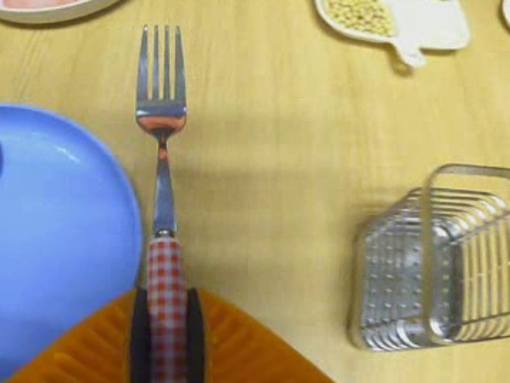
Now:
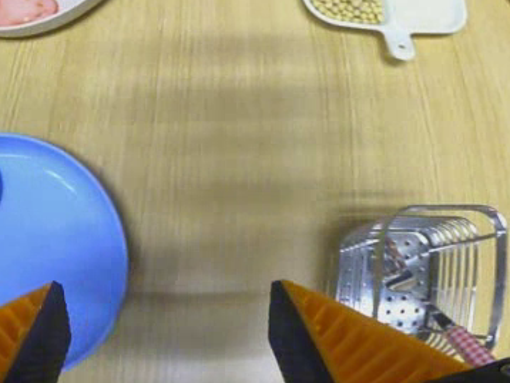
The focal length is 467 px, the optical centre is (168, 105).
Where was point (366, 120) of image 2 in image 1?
[378, 121]
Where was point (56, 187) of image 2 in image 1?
[62, 161]
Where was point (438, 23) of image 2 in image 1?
[443, 40]
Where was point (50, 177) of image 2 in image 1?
[56, 151]
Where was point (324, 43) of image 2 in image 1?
[336, 52]
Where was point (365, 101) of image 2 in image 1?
[377, 106]
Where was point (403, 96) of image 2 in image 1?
[413, 104]
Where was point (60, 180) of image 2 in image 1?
[67, 154]
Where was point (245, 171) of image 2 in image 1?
[260, 162]
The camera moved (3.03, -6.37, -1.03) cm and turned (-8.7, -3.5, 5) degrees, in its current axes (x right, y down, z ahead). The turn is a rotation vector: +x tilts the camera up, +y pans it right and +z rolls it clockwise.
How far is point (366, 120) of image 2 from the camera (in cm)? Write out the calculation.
In image 1: (378, 121)
Lens distortion: too large to triangulate
Estimated depth ~ 33.1 cm
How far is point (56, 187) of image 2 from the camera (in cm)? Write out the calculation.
In image 1: (62, 161)
Lens distortion: too large to triangulate
Estimated depth ~ 32.7 cm
